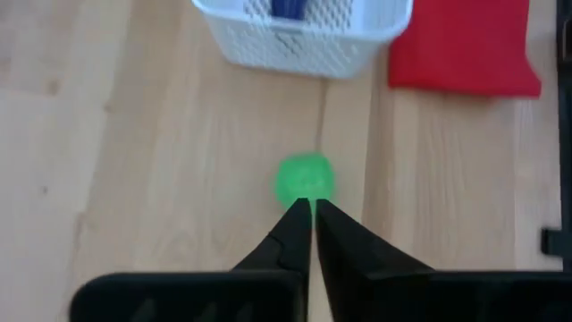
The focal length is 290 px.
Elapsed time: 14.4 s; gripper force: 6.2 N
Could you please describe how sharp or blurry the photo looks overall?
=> Blurry and low in detail
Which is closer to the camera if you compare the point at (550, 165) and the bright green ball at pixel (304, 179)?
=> The bright green ball at pixel (304, 179)
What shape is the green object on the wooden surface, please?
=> Round
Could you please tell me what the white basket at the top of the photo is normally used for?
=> It is normally used for holding or storing small items.
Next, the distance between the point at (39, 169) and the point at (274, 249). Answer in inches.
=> 10.8 in
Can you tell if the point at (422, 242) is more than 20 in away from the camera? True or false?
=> False
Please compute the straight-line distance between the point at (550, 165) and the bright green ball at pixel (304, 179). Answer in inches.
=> 9.6 in
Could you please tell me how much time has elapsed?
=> 14.4 s
